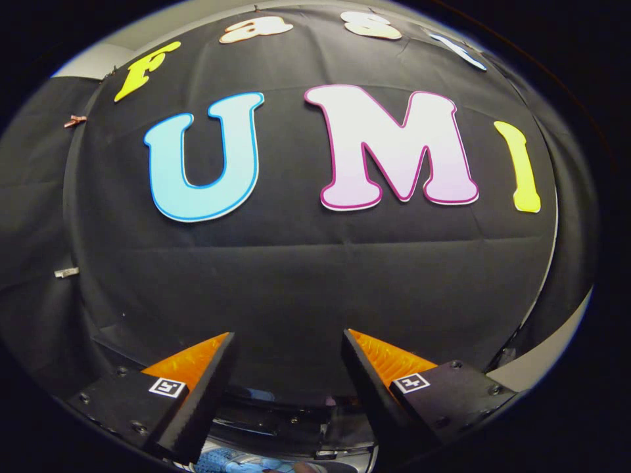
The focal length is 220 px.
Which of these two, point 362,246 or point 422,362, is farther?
point 362,246

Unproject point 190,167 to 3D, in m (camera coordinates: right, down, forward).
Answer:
(-0.251, -0.169, 0.369)

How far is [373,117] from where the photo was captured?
346 millimetres

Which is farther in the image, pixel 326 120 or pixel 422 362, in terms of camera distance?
pixel 326 120

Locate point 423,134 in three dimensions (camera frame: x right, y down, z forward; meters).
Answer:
(0.223, -0.234, 0.346)

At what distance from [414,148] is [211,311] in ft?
1.903

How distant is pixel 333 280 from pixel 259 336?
22.8 centimetres

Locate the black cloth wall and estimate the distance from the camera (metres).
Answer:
(284,276), 0.399 metres

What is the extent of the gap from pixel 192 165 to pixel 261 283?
1.028ft

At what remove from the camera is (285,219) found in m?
0.383

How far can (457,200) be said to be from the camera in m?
0.363

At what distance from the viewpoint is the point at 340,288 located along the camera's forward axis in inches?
15.65

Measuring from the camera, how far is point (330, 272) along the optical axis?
394 mm

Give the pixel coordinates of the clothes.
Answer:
[231, 462]

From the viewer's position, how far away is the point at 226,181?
0.374 m

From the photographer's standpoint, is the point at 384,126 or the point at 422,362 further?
the point at 384,126

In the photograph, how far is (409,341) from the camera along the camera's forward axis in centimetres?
40.6

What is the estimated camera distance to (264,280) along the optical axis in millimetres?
402

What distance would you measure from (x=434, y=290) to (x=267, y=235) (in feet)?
1.193
